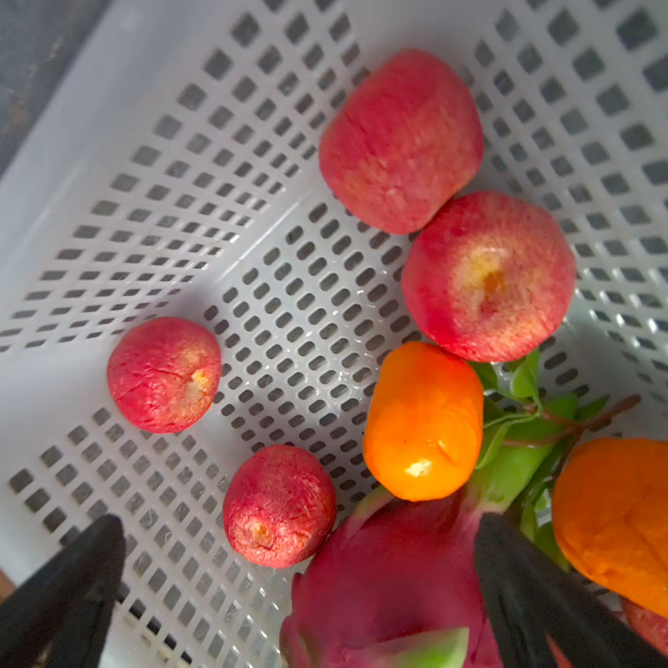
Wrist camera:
Which way along the image's horizontal axis does the red apple located at <280, 502> need to go to meet the dragon fruit located at <384, 566>? Reply with left or right.
=> right
For grasp planning: is the width of the red apple located at <280, 502> more than 0.04 m?
=> yep
